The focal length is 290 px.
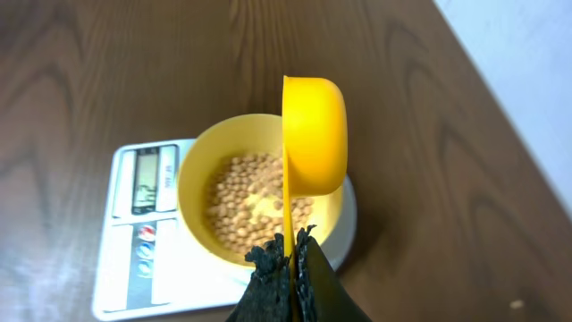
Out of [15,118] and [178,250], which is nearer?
[178,250]

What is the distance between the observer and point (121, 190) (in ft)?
0.860

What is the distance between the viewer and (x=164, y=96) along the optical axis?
33.3cm

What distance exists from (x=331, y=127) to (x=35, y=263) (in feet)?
0.895

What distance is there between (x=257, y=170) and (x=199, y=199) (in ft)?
0.178

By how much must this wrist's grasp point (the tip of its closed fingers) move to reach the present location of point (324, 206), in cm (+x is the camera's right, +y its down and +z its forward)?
(3.2, 0.1, 13.0)

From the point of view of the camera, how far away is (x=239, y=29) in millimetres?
399

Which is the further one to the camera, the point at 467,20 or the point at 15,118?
the point at 467,20

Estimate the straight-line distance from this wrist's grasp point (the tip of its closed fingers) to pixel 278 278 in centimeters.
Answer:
2.3

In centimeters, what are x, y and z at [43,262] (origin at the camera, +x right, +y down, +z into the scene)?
(-20.1, 8.6, 24.1)

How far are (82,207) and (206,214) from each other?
0.129m

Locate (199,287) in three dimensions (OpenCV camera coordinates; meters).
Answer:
(-0.065, 0.100, 0.226)

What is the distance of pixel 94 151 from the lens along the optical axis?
29.2cm

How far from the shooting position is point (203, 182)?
0.774 ft

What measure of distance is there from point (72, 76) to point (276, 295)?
379 mm

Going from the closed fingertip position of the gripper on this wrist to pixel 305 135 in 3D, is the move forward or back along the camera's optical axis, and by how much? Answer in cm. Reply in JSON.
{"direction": "forward", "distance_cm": 3.4}

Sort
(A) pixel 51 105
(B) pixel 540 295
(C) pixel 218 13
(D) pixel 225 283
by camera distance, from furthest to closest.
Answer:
(C) pixel 218 13 > (A) pixel 51 105 > (B) pixel 540 295 > (D) pixel 225 283

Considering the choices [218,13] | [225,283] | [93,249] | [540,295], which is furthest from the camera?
[218,13]

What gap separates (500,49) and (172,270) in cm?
47.4

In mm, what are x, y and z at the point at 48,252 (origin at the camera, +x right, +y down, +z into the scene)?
(-200, 80, 245)

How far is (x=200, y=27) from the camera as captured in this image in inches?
15.42

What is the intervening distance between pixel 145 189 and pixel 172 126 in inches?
3.24

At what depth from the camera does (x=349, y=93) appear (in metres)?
0.370

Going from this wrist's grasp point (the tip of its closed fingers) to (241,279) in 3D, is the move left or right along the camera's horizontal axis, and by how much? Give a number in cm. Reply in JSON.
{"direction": "left", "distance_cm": 3.2}

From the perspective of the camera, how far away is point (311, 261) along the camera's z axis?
73 mm

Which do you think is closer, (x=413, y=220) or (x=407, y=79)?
(x=413, y=220)

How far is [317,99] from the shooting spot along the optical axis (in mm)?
134
